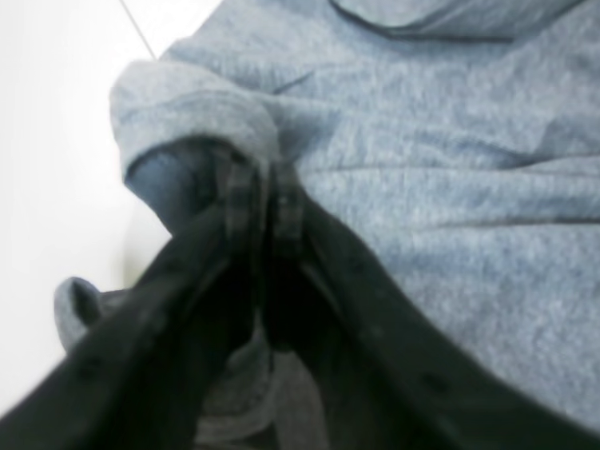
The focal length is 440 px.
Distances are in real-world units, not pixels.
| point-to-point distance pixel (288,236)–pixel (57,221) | 0.20 metres. |
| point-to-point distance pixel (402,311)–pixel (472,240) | 0.13 metres. |
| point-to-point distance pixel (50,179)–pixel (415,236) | 0.20 metres. |
